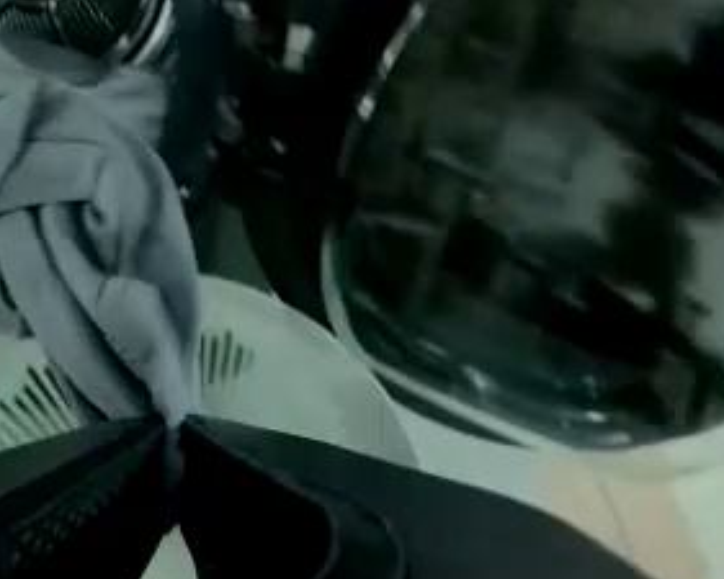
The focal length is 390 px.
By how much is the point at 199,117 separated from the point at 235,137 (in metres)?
0.039

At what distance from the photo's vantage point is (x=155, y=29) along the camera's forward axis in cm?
50.2

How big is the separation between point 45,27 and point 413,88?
64.6 cm

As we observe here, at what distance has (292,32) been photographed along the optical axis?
17.4 cm

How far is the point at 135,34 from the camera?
19.22 inches

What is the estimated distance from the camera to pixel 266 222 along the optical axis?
0.266 metres

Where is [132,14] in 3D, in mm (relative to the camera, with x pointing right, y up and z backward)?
(-334, 457, -463)

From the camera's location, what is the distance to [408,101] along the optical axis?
0.536 ft

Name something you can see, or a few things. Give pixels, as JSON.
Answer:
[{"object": "grey cloth", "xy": [39, 212]}]

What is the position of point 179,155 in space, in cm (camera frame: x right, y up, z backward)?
(-13.1, 10.1, -25.8)

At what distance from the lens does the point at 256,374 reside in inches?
13.64

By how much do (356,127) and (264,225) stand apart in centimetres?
12.5

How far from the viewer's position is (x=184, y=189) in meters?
0.280

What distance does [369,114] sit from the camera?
164 millimetres
